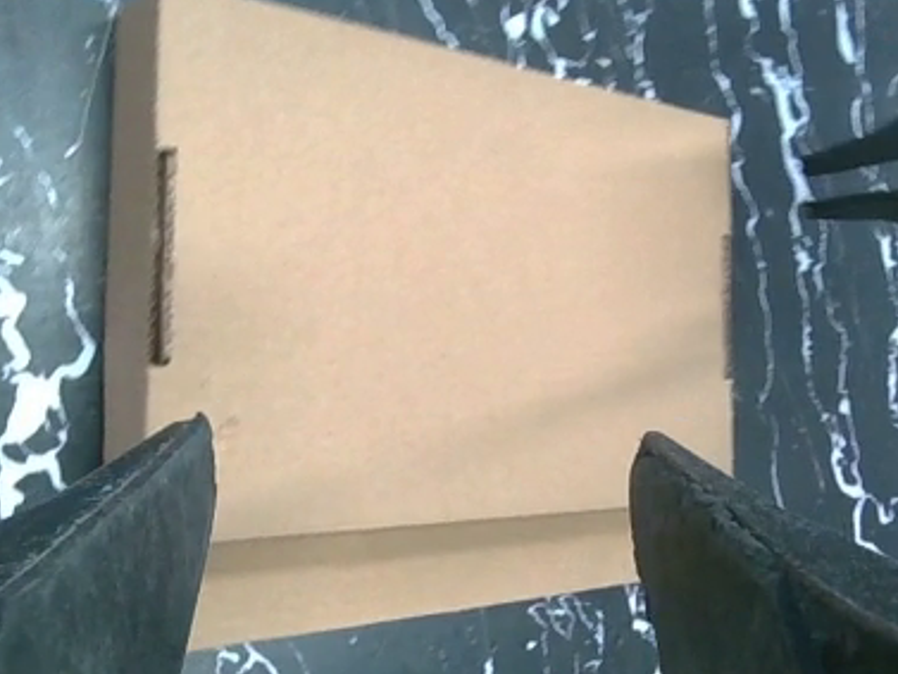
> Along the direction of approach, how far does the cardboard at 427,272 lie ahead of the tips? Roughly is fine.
9 cm.
